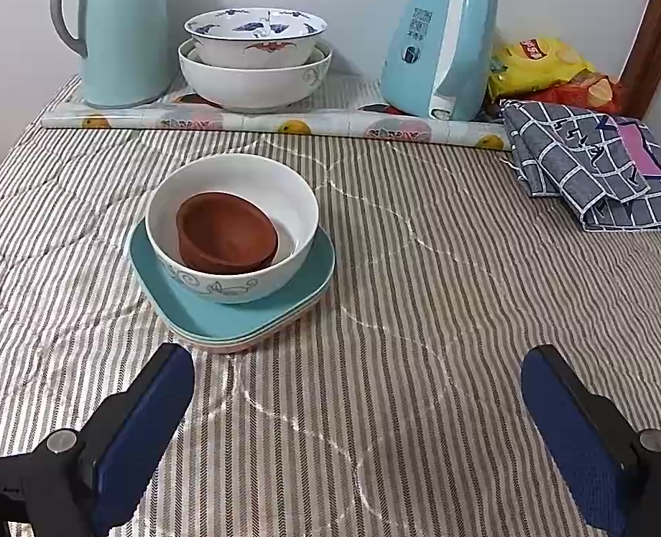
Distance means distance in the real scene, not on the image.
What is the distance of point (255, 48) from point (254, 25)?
0.160m

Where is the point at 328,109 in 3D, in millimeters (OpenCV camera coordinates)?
(-4, -200, 532)

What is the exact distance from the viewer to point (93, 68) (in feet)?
1.522

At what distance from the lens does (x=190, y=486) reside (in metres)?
0.246

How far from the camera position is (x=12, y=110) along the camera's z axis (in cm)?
61.4

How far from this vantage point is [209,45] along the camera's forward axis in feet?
1.461

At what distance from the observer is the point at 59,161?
1.417 feet

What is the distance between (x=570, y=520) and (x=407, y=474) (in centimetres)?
12.9

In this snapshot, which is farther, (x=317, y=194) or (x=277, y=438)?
(x=317, y=194)

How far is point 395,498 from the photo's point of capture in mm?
256

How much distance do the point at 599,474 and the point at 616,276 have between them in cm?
43.1

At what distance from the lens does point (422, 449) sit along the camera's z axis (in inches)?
11.04

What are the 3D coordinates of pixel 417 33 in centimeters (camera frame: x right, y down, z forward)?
(10.6, -29.2, 48.8)

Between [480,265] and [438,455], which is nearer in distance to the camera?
[438,455]

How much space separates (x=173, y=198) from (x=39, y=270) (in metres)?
0.155

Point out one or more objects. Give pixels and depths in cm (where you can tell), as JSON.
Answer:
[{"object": "teal thermos jug", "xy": [121, 17], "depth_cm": 42.7}, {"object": "checked cloth", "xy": [595, 168]}, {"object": "brown bowl", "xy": [225, 232], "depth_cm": 31.4}, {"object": "teal plate", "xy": [251, 315], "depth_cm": 31.3}, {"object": "striped table cover", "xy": [437, 340], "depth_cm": 33.9}, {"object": "patterned bowl", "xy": [256, 35]}]

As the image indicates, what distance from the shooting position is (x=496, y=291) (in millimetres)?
383
